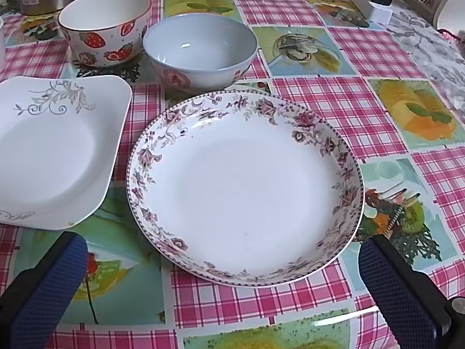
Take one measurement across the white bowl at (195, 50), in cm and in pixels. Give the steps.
Physical size ~ 10.9 cm
Opposite edges: (145, 51), (255, 51)
Apparent size = 255 - 145 = 110 px
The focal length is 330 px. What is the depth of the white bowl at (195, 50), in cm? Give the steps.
Depth = focal length * physical size / apparent size = 330 * 10.9 / 110 = 32.7 cm
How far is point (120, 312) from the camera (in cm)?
18.2
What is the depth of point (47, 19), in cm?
44.4
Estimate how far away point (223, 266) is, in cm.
20.5
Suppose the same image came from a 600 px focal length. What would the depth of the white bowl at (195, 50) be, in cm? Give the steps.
Depth = focal length * physical size / apparent size = 600 * 10.9 / 110 = 59.5 cm
